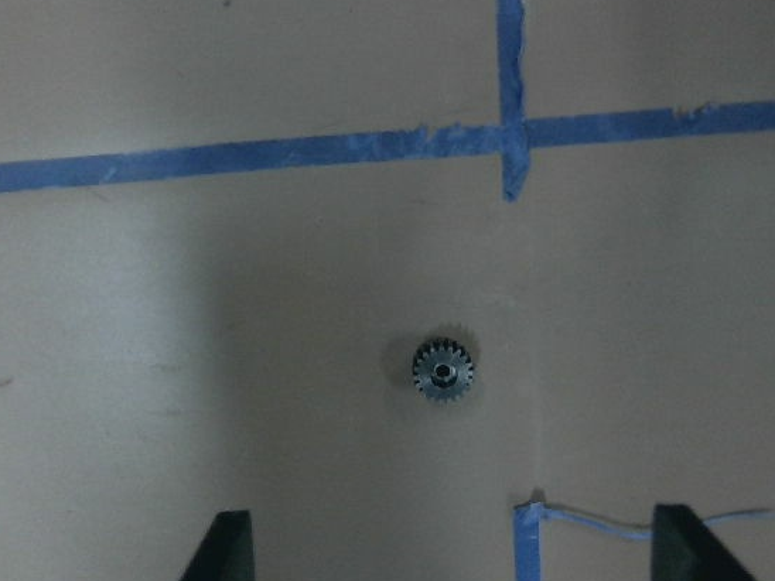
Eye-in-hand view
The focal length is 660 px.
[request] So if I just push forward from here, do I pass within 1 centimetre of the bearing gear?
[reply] no
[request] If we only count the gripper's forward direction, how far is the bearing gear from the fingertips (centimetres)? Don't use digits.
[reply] eight centimetres
